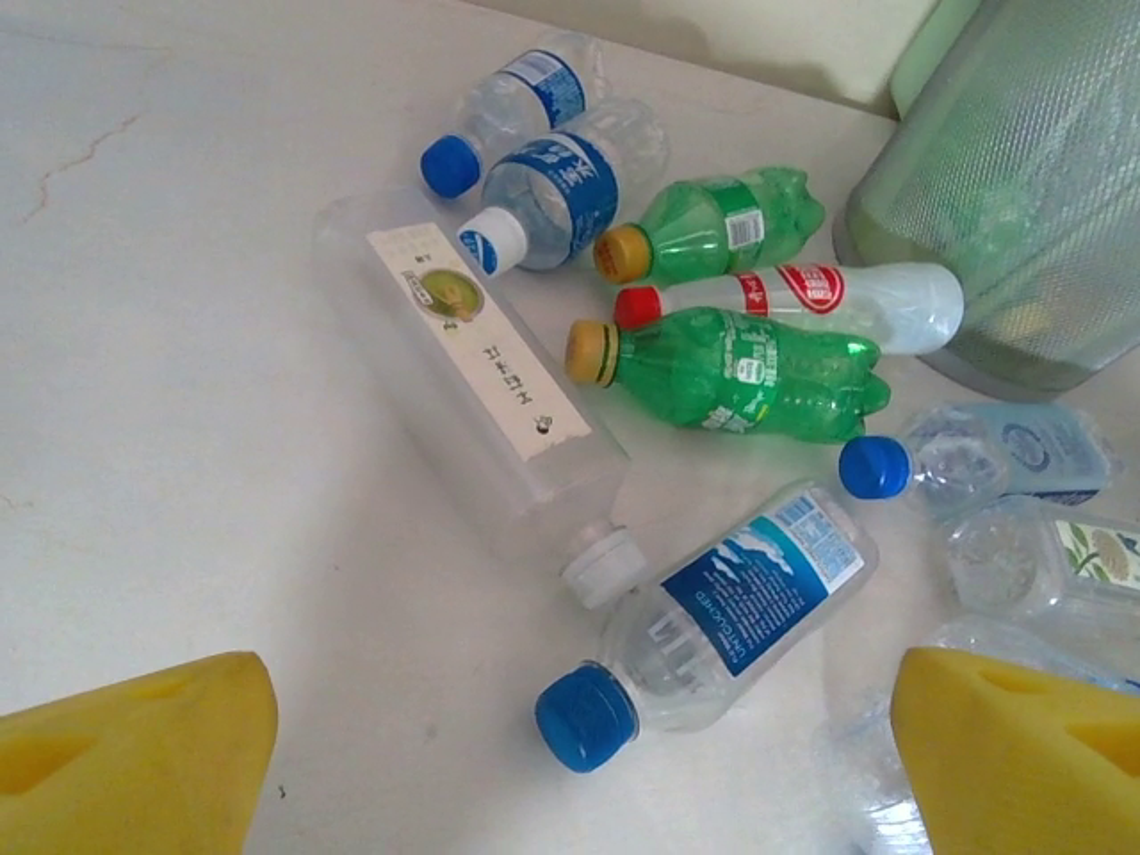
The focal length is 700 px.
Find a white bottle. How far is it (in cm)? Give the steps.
Position in the image: (556, 191)
Endpoints: (531, 141), (598, 233)
Apparent size = √((598 − 531)² + (233 − 141)²) = 114 px
True size ≈ 5.8 cm
Distance = focal length × true size ÷ apparent size = 700 × 5.8 ÷ 114 = 35.6 cm
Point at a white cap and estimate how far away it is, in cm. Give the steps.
Position in the image: (492, 236)
Endpoints: (477, 213), (515, 266)
Apparent size = √((515 − 477)² + (266 − 213)²) = 65 px
True size ≈ 3.1 cm
Distance = focal length × true size ÷ apparent size = 700 × 3.1 ÷ 65 = 33.4 cm
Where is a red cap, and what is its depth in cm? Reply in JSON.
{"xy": [638, 303], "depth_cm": 36.8}
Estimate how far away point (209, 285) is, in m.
0.324
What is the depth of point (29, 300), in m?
0.292
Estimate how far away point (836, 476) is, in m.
0.382
